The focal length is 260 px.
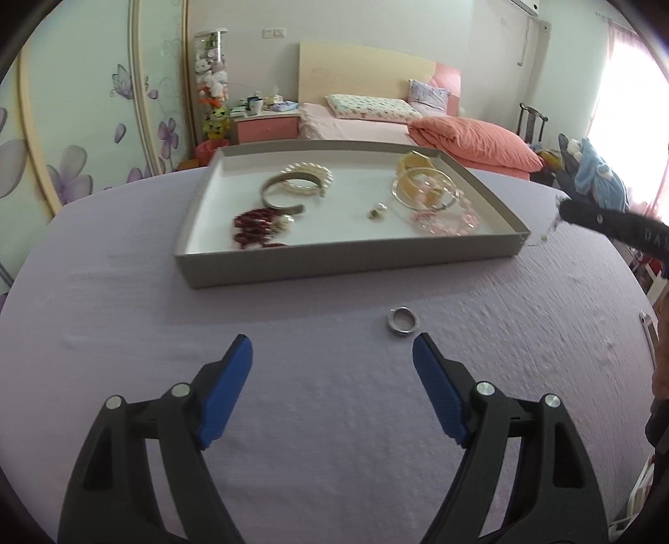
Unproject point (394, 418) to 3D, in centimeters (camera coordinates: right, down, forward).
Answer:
(3.5, 8.3, 12.7)

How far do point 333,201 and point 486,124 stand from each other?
1451mm

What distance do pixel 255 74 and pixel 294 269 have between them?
210.9 centimetres

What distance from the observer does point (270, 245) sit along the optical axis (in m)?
0.205

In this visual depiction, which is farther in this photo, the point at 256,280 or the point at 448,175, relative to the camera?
the point at 448,175

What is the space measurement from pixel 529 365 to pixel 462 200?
0.195m

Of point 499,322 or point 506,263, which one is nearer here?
point 499,322

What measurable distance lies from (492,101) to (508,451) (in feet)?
10.306

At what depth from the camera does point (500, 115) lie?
2.055 meters

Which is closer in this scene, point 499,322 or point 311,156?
point 499,322

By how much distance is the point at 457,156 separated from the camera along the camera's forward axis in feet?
3.505

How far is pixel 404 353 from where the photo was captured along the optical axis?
6.15 inches

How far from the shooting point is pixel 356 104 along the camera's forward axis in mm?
1500

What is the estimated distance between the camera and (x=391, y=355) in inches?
6.11

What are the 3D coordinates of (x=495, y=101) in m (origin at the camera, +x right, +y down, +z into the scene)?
(1.773, -1.886, 1.915)

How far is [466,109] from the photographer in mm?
1989

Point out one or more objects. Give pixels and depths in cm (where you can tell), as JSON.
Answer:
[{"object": "grey cuff", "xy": [280, 195], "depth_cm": 26.4}, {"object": "pearl bracelet", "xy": [328, 177]}, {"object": "silver ring", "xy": [403, 321]}, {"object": "lilac tablecloth", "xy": [292, 419], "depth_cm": 12.4}, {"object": "dark red bead strand", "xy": [255, 228]}]

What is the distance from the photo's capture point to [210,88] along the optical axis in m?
1.335
